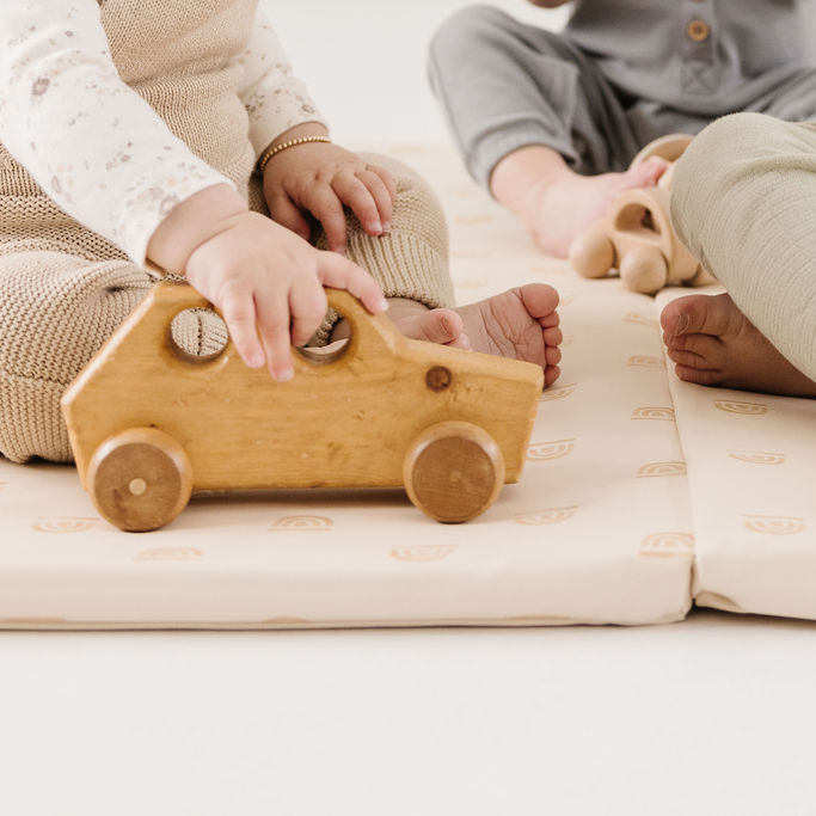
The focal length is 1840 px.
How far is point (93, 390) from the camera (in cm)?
85.8
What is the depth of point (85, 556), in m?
0.83
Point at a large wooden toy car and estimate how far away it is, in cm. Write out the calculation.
Location: (295, 422)
Edge pixels: (66, 418), (532, 422)
Span in pixels = √((532 - 66)² + (422 - 418)²) = 466 px
Real span ≈ 21.8 cm
Distance from the camera = focal length × real span / span in pixels = 1840 × 21.8 / 466 = 86.1 cm
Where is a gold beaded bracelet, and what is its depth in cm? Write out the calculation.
Location: (287, 146)
Edge pixels: (258, 160), (327, 136)
Span in pixels = √((327 - 258)² + (160 - 136)²) = 73 px
Real span ≈ 4.4 cm
Distance from the camera = focal length × real span / span in pixels = 1840 × 4.4 / 73 = 110.9 cm
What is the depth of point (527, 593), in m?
0.82
